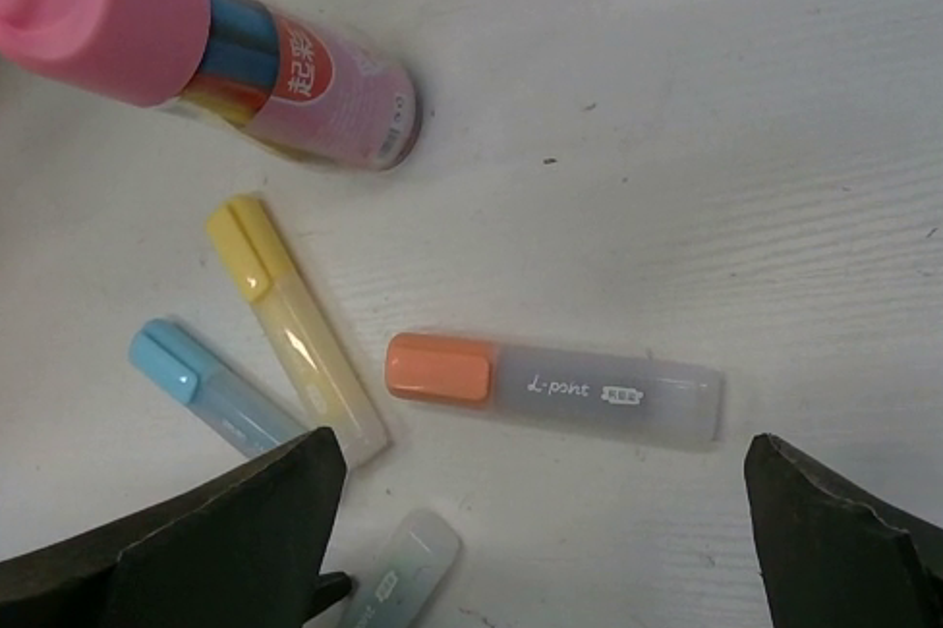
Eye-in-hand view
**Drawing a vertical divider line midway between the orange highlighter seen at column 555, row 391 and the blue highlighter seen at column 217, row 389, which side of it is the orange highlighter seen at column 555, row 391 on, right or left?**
Right

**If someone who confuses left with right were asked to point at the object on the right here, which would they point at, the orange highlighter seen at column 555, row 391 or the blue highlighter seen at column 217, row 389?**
The blue highlighter

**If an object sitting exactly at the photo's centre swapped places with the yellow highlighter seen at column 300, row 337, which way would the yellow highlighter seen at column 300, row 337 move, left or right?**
Right

